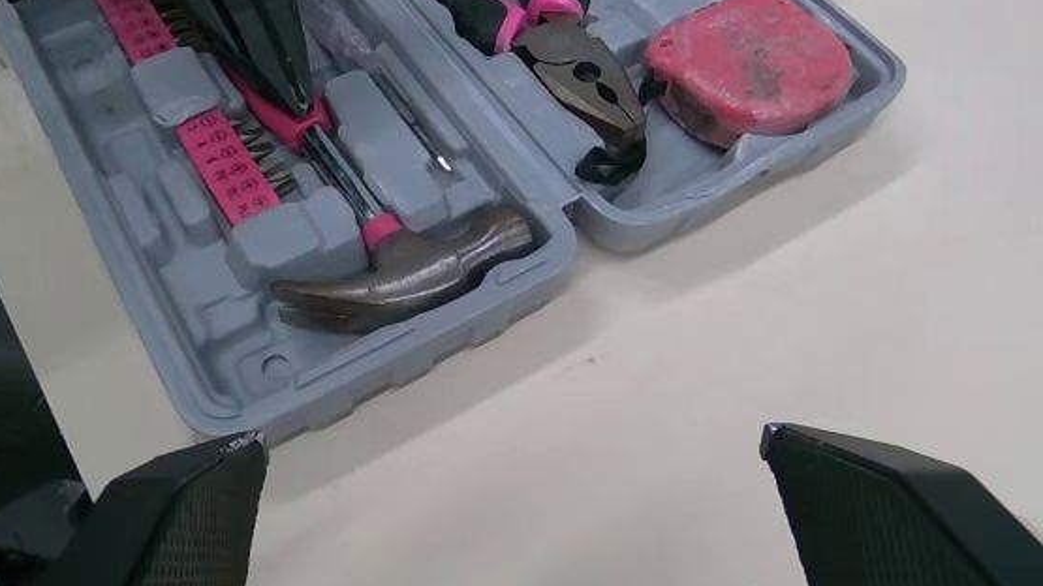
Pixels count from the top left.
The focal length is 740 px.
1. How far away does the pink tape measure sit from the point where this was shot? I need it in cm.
It's about 24.1 cm away.
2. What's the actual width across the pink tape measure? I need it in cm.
It's about 6.1 cm across.
